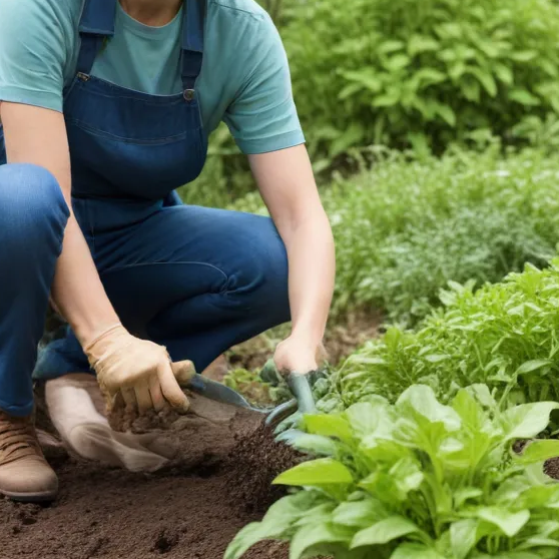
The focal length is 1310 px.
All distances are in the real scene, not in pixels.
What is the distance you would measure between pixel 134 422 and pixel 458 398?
50.1 inches

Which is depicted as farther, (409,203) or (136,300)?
(409,203)

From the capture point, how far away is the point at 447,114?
17.2 ft

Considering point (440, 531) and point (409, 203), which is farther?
point (409, 203)

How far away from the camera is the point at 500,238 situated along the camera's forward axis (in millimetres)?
3752

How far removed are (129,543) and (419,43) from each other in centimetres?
326

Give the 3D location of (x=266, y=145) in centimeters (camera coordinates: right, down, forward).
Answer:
(-3, -29, 283)

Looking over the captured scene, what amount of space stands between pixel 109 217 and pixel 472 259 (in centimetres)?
112

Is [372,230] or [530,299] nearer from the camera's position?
[530,299]

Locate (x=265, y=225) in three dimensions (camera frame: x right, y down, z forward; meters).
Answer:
(-0.03, -0.12, 3.00)

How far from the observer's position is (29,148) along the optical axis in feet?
8.64

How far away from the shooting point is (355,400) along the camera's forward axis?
2.38m

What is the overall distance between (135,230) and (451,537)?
5.16 ft

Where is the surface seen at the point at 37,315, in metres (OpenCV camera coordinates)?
(-0.49, 0.07, 2.67)

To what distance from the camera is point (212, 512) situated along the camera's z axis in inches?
101

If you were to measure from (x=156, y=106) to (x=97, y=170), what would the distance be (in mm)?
220

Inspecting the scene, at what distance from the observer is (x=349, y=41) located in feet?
17.6

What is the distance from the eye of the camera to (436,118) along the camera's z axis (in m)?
5.47

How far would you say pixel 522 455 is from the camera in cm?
183

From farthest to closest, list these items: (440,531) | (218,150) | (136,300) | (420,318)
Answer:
(218,150) → (420,318) → (136,300) → (440,531)

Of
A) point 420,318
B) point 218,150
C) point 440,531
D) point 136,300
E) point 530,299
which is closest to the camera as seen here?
point 440,531

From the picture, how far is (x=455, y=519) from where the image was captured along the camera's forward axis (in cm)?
170

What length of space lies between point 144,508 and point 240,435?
245 mm
